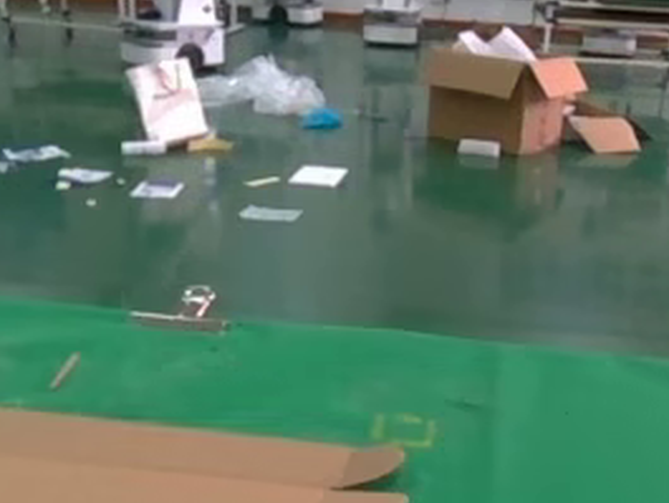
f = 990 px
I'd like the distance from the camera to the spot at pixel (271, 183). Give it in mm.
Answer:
3703 millimeters
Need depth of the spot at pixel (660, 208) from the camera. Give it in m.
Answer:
3.51 meters
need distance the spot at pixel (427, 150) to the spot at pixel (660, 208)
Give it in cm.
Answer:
103 centimeters
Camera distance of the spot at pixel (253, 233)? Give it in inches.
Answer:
128 inches
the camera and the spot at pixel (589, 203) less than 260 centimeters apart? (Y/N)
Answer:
N
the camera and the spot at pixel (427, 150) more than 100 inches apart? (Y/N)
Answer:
Y
